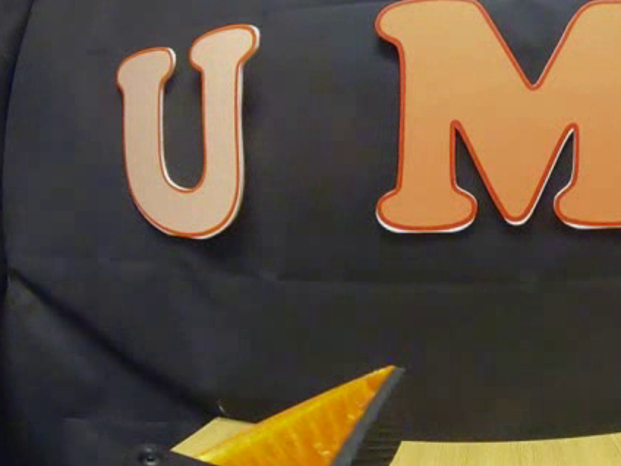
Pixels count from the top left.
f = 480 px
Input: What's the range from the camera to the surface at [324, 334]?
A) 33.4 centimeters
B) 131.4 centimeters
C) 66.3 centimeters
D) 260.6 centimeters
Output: C
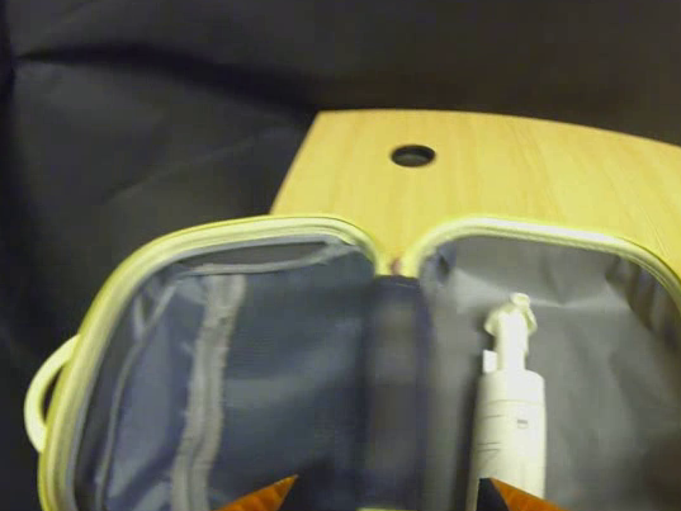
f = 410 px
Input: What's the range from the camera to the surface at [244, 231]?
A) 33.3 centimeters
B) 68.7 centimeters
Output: A
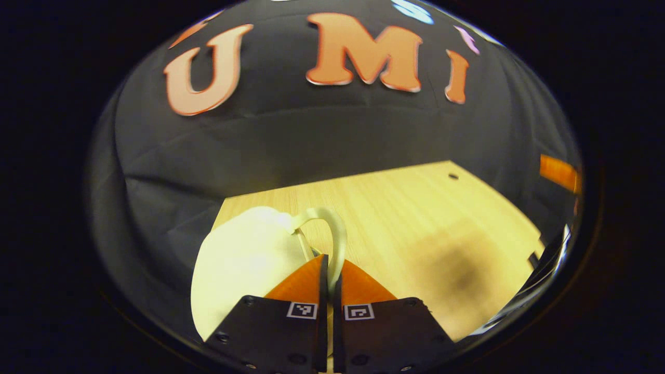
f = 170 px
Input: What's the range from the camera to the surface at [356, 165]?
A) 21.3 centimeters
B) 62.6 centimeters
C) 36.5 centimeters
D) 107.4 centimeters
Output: B
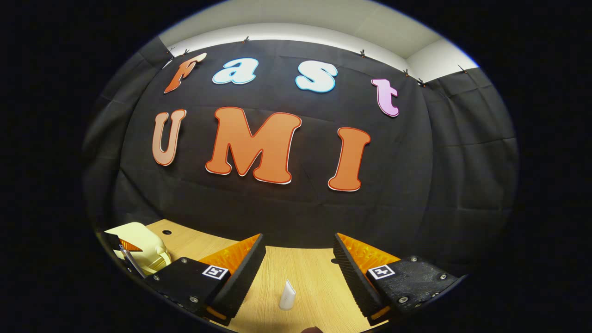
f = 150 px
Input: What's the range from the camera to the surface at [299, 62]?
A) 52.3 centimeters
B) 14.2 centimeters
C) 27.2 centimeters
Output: A
